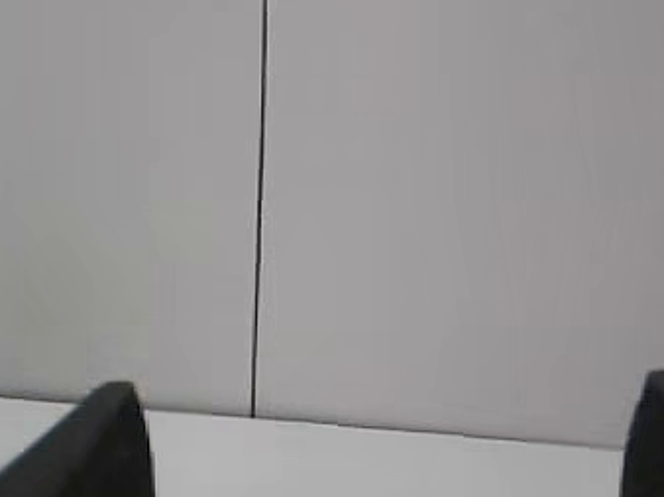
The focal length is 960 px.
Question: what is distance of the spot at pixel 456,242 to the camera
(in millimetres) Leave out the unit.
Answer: 628

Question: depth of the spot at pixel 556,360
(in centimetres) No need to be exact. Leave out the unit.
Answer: 66

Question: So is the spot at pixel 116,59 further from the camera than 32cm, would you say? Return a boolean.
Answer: true

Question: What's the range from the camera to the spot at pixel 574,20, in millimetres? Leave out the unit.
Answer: 559

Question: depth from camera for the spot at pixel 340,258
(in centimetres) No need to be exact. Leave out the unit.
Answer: 64

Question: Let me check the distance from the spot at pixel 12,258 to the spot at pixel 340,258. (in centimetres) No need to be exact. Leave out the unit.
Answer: 22

